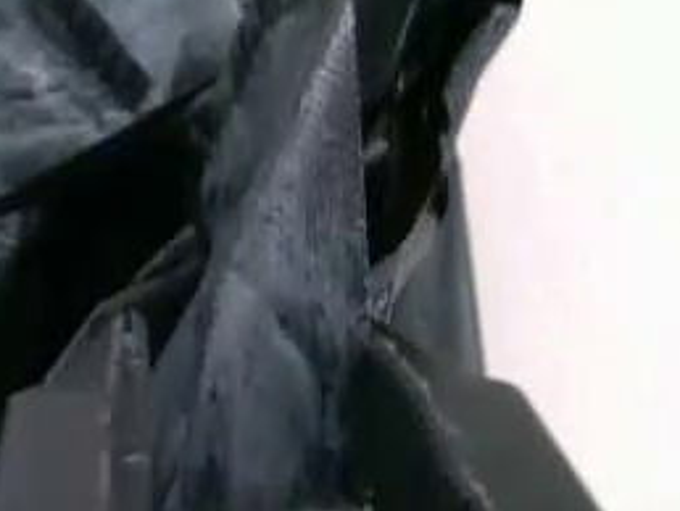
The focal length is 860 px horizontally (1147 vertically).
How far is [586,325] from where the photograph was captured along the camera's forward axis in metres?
0.387

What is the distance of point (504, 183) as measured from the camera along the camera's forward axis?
388 millimetres

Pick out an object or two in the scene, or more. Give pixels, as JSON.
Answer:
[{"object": "garbage bag", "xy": [270, 341]}]

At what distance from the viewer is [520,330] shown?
0.375 metres

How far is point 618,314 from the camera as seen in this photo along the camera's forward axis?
1.291 feet

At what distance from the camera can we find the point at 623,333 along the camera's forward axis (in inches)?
15.46
